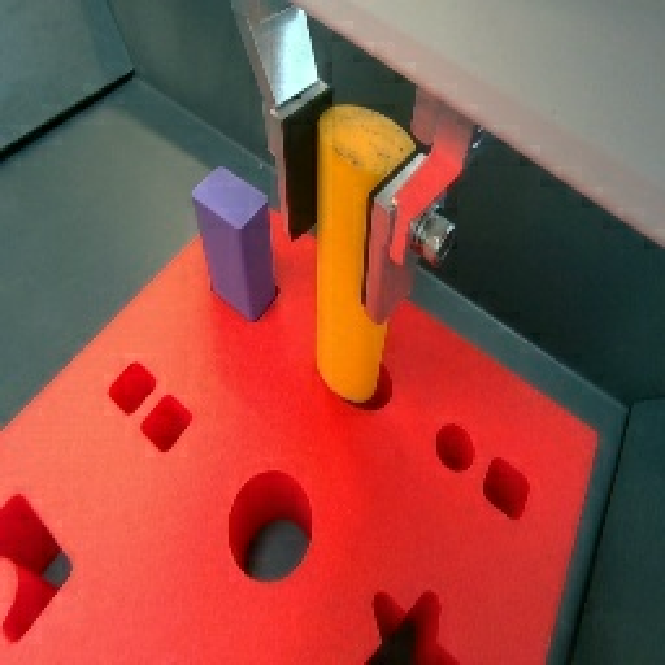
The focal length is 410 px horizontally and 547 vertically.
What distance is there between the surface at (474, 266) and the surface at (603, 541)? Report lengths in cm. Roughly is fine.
14 centimetres
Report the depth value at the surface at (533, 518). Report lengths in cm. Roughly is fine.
17 centimetres
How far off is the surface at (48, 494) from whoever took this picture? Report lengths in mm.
174 millimetres
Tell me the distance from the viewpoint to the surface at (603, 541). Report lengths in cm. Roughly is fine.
21 centimetres
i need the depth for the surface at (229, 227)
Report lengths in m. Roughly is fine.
0.18 metres
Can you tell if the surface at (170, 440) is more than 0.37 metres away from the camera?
No
